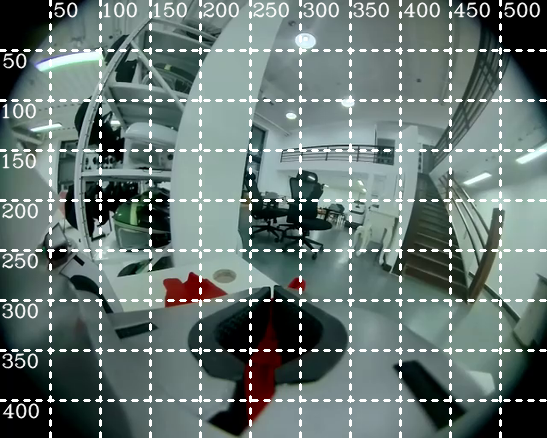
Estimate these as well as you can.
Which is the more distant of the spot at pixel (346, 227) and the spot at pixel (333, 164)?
The spot at pixel (333, 164), it's more distant.
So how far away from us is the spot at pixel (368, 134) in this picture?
I'd estimate 13.8 ft.
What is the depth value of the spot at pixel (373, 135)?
It's about 13.4 ft away.
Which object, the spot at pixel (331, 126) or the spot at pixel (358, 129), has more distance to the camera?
The spot at pixel (331, 126) lies farther out.
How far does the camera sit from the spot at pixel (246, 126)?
The spot at pixel (246, 126) sits about 1.5 ft away.
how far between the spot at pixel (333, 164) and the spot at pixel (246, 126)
Roughly 19.5 ft.
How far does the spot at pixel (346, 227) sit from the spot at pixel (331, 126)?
~15.9 ft
